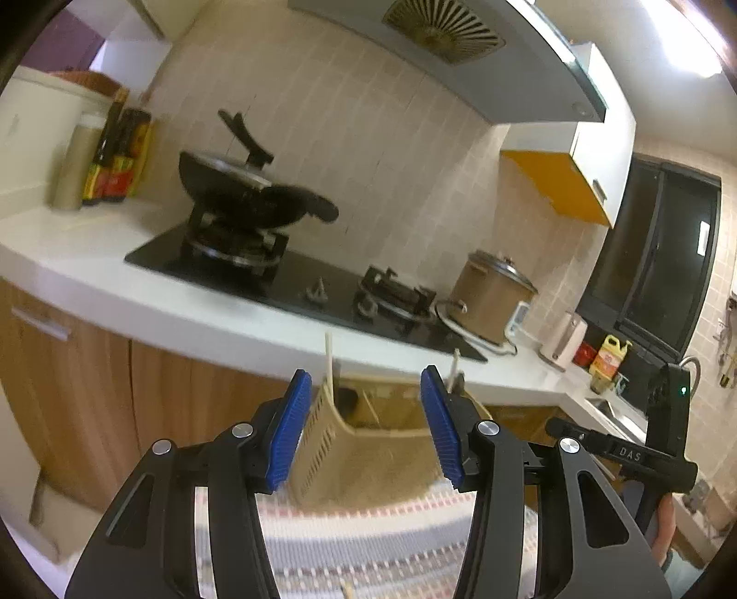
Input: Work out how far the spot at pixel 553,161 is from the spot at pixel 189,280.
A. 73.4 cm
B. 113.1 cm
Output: B
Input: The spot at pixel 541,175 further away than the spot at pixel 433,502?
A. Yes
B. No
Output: A
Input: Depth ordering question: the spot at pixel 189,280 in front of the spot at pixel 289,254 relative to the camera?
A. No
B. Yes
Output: B
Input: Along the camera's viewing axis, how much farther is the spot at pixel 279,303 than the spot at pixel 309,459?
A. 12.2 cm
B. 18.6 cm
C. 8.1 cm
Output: B
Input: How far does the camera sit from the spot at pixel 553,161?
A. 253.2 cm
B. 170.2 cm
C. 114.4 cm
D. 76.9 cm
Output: D
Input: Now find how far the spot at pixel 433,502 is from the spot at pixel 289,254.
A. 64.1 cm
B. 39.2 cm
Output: A
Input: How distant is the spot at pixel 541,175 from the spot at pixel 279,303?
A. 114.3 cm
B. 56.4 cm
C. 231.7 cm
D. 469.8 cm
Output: A
